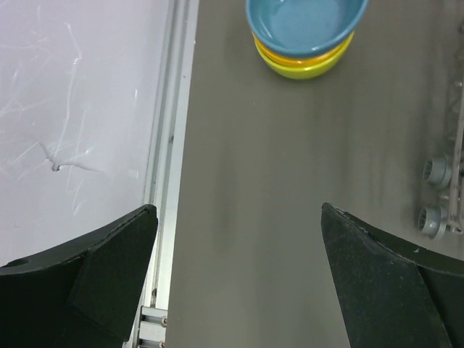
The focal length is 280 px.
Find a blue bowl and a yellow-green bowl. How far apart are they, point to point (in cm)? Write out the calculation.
Blue bowl: pixel (295, 28), depth: about 30.8 cm
Yellow-green bowl: pixel (307, 72), depth: about 31.6 cm
Offset across the image: about 4.8 cm
Depth offset = 31.6 - 30.8 = 0.8 cm
Straight-line distance = sqrt(offset across the image^2 + depth offset^2) = sqrt(4.8^2 + 0.8^2) = 4.9 cm
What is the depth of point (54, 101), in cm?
30.3
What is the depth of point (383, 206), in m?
0.307
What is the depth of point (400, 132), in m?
0.317
